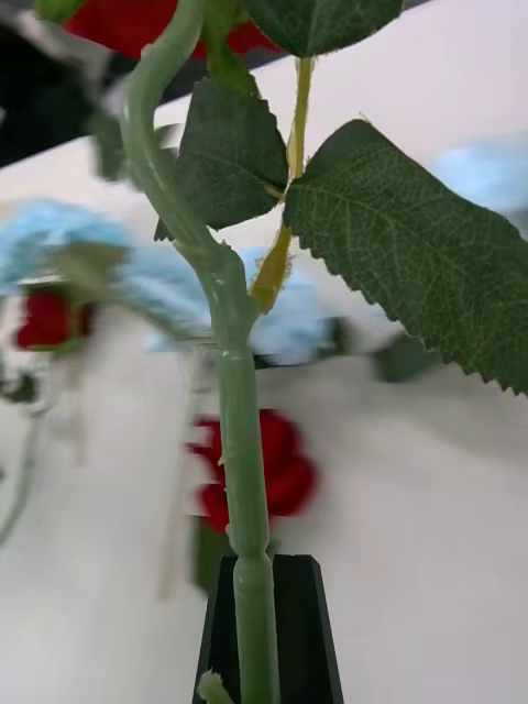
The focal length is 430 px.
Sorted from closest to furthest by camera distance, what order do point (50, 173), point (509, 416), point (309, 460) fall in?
point (509, 416), point (309, 460), point (50, 173)

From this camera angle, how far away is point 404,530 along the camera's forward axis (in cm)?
25.8

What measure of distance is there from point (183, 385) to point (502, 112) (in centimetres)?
32.2

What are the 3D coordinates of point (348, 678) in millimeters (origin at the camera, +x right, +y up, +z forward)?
(53, -192, 253)

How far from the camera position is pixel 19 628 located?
0.433m

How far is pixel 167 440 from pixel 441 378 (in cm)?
23.6

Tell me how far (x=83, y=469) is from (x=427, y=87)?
0.465 metres

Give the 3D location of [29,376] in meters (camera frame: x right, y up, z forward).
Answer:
(-0.296, -0.030, 0.555)

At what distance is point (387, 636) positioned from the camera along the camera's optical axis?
0.247 meters

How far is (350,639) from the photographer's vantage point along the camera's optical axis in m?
0.258

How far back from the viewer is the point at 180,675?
0.316 meters

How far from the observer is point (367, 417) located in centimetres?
29.0

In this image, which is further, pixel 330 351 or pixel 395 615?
pixel 330 351

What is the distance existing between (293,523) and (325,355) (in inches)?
4.75

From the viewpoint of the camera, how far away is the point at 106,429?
0.440 metres

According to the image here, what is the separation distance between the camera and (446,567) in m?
0.241

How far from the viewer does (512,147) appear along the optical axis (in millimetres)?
284

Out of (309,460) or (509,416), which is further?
(309,460)

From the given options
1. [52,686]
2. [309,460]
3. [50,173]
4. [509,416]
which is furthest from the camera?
[50,173]

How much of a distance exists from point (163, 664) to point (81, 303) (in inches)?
15.06

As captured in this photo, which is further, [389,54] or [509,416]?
[389,54]

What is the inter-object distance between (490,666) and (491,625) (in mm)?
19

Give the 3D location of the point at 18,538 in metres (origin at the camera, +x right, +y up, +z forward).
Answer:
(-0.267, -0.206, 0.476)
